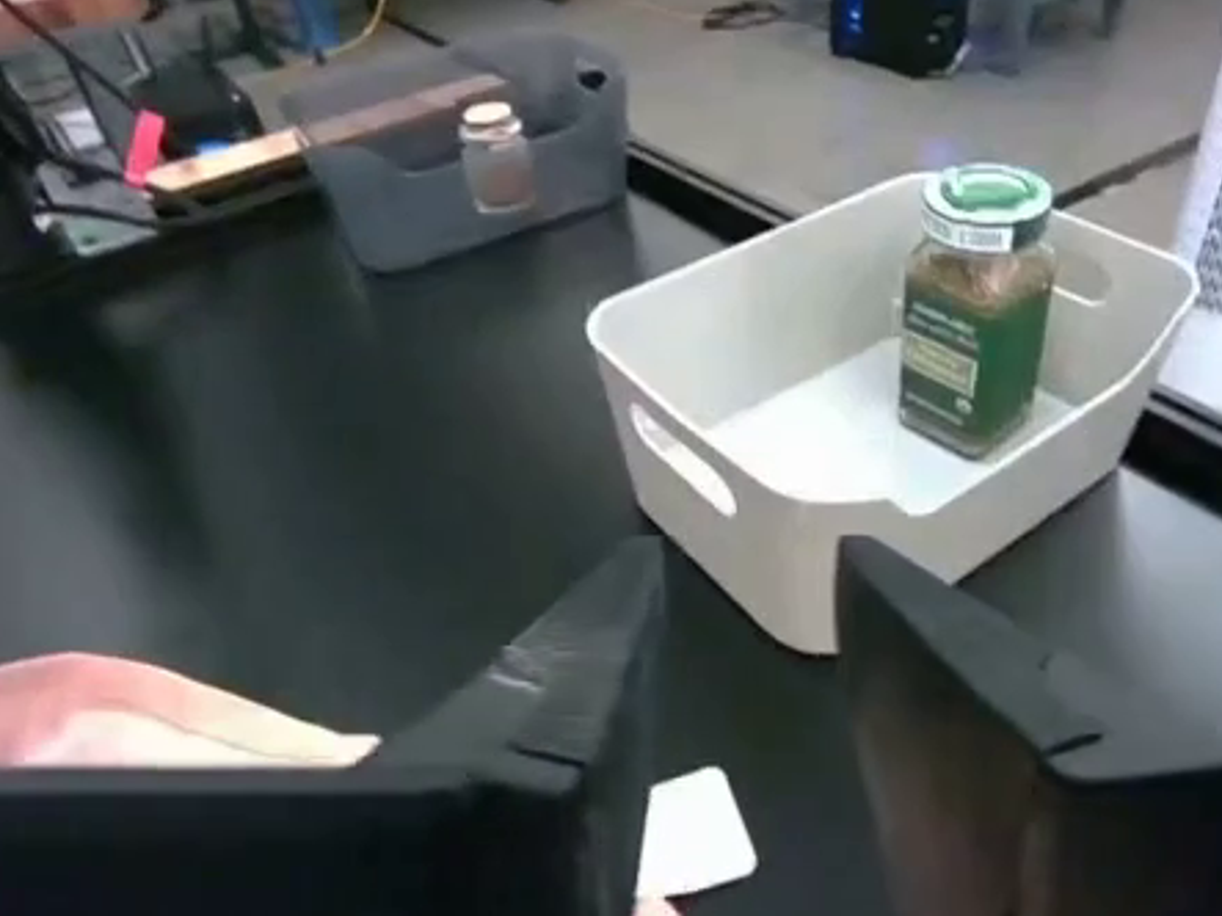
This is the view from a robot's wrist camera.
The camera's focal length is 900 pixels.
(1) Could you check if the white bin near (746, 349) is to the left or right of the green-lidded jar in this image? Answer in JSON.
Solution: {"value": "left"}
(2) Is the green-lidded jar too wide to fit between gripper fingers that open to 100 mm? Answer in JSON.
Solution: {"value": false}
